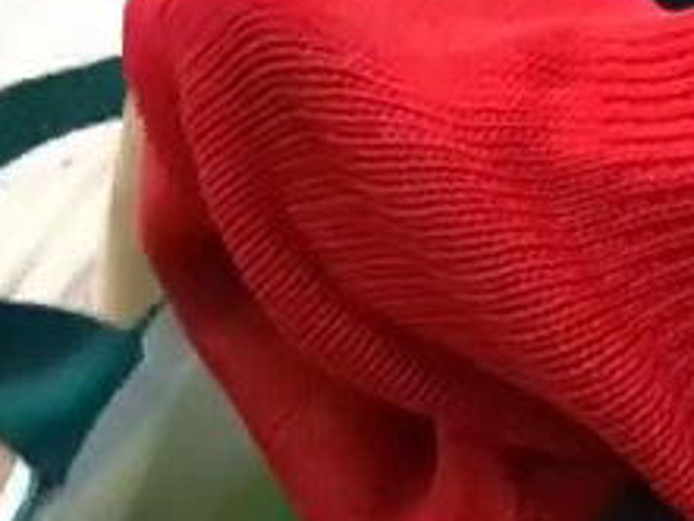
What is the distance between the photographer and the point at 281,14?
101mm

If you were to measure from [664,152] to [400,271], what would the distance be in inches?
1.06

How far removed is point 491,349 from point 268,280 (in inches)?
1.03

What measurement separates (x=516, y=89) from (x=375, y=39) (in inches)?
0.59

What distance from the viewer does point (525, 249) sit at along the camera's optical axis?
0.293 feet

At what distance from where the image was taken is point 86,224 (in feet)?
1.12

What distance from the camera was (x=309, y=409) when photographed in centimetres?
11.9

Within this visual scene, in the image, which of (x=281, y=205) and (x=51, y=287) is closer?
(x=281, y=205)

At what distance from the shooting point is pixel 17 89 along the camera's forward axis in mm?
164

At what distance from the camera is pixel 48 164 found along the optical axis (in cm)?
34.8

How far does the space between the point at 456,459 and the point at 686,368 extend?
0.03 metres

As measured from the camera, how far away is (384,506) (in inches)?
4.58

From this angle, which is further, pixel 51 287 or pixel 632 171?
pixel 51 287

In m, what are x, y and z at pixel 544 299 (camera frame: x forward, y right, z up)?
(0.088, 0.017, -0.003)

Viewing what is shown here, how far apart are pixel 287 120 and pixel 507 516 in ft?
0.15

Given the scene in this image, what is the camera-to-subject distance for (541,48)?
0.09 metres

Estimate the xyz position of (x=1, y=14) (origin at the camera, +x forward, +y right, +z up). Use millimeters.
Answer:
(370, -107, 79)

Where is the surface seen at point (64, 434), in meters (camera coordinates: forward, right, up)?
(0.152, -0.037, -0.024)

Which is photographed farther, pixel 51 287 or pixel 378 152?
pixel 51 287

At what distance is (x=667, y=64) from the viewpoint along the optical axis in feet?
0.29

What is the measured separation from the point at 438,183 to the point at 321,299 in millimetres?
20
